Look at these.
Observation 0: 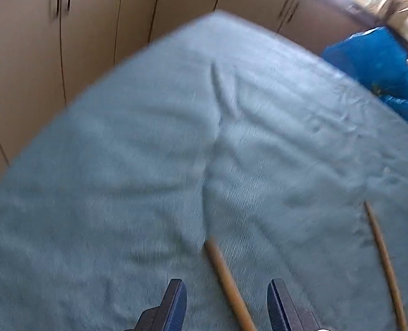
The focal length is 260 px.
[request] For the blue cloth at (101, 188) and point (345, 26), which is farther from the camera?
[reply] Point (345, 26)
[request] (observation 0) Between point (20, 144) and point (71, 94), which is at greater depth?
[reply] Point (71, 94)
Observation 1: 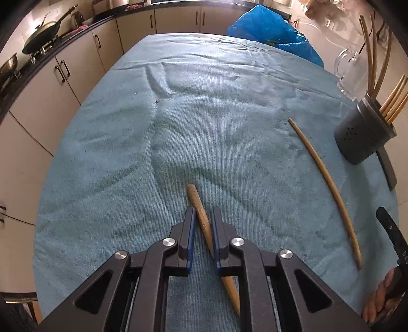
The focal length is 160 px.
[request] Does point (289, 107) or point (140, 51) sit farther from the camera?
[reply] Point (140, 51)
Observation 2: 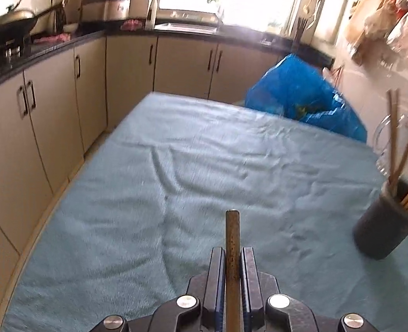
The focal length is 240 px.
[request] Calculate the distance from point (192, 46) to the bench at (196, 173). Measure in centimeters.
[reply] 121.4 cm
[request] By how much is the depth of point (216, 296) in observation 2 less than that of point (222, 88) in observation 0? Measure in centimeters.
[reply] 21.8 cm
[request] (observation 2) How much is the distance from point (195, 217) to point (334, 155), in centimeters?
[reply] 35.7 cm
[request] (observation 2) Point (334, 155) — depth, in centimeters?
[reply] 47.1 cm
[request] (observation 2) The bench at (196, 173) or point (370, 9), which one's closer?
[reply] The bench at (196, 173)
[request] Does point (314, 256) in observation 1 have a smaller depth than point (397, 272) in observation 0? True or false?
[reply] True
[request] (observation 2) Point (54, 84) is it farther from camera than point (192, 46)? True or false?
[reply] False
